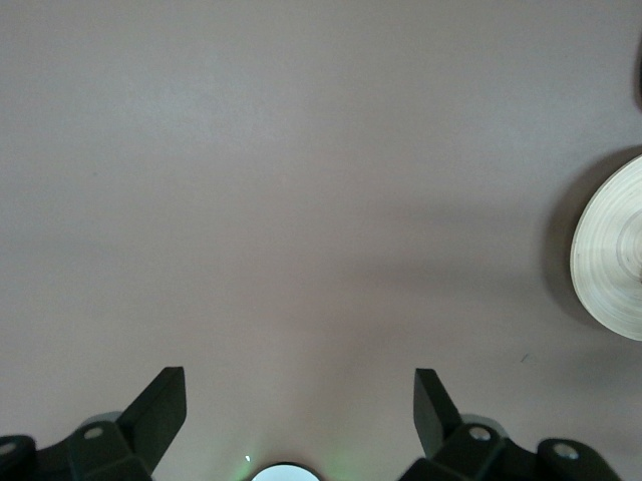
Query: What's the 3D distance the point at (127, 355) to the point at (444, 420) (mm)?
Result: 675 mm
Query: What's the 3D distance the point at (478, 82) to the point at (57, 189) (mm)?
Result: 655 mm
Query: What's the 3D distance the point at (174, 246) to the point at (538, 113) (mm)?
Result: 587 mm
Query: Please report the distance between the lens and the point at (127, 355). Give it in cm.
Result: 66.1 cm
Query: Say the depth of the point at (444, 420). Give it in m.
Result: 0.114 m
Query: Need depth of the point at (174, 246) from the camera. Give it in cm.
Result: 61.6 cm
